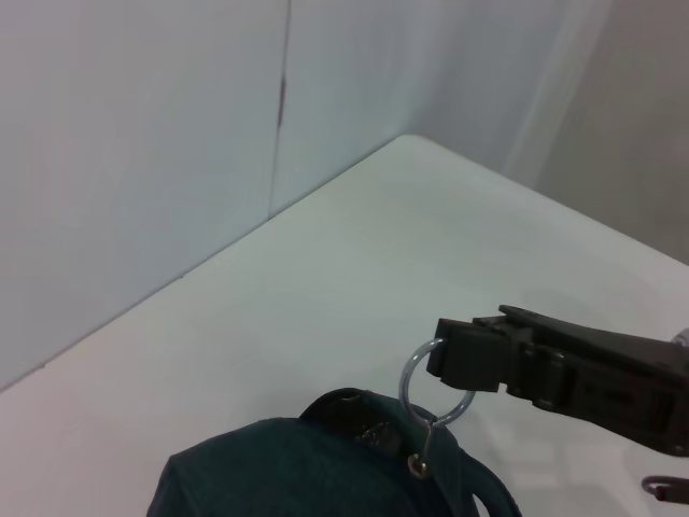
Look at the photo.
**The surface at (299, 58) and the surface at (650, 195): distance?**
91.5 centimetres

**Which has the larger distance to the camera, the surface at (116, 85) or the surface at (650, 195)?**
the surface at (650, 195)

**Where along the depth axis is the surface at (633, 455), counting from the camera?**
49.2 centimetres

